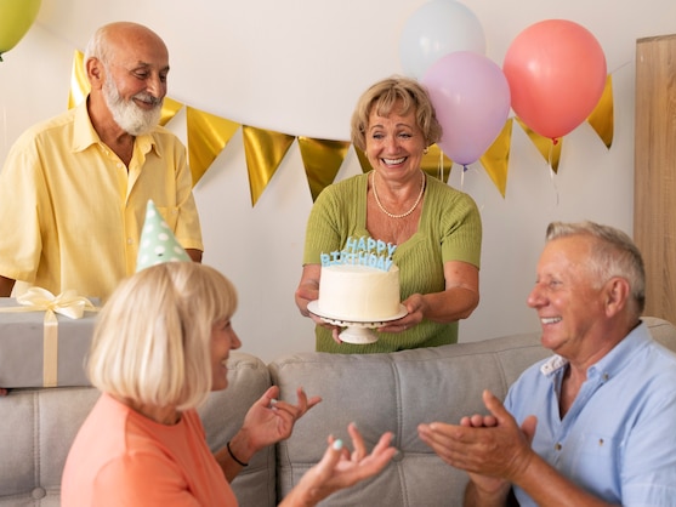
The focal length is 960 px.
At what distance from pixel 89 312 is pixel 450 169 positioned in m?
1.79

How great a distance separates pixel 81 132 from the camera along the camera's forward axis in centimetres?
245

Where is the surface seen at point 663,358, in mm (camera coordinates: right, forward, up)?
(622, 1823, -201)

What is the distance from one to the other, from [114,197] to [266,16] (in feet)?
3.46

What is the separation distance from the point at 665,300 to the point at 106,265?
7.23 feet

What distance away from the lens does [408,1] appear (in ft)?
11.1

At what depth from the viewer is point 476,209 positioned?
2622mm

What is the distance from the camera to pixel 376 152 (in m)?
2.56

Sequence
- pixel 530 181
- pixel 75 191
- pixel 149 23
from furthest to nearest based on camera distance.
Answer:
pixel 530 181 > pixel 149 23 > pixel 75 191

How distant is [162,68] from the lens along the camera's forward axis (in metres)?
2.47

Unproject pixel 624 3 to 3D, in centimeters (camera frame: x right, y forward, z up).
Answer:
(112, 373, 98)

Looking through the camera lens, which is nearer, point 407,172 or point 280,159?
point 407,172

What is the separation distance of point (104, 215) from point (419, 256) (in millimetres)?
835

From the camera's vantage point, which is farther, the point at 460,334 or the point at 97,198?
the point at 460,334

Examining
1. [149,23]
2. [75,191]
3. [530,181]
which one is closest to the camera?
[75,191]

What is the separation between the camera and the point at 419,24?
3.11 meters

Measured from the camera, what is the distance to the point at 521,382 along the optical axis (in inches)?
83.5

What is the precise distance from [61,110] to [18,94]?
0.14 metres

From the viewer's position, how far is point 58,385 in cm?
207

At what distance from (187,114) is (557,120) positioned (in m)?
1.22

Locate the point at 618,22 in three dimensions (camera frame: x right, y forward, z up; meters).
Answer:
(1.10, 3.73, 0.90)

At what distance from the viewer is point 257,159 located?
3.28 metres
